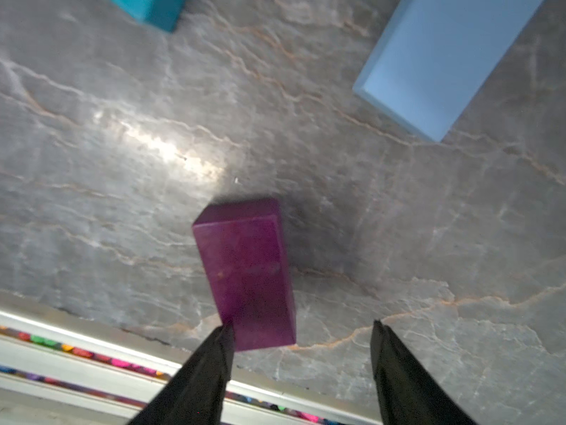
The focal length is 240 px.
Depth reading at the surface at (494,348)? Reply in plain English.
The surface at (494,348) sits about 12.5 cm away.
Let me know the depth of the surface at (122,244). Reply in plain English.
Approximately 10.2 cm.
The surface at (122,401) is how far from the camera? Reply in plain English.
15.1 cm from the camera.
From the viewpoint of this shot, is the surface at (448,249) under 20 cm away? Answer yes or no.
yes
